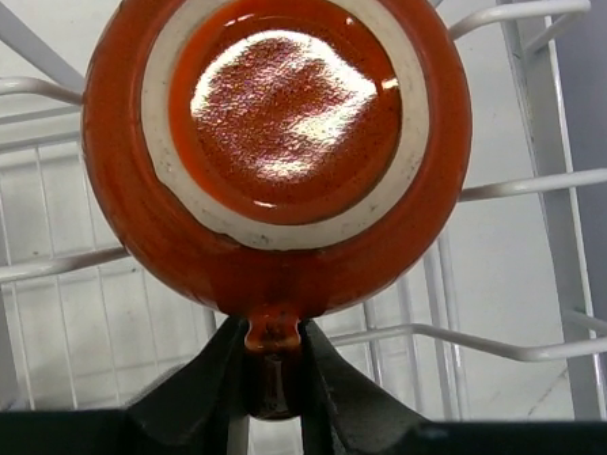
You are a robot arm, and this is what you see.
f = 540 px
Report the depth value at pixel (x=440, y=126). Reply in plain English.
In camera coordinates, pixel (x=440, y=126) has a depth of 11.4 cm.
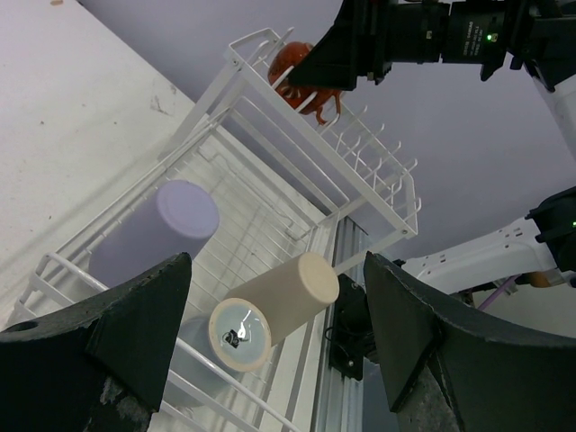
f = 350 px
Report the depth value at pixel (x=344, y=73). Reply in plain English.
In camera coordinates, pixel (x=344, y=73) has a depth of 36.5 cm.
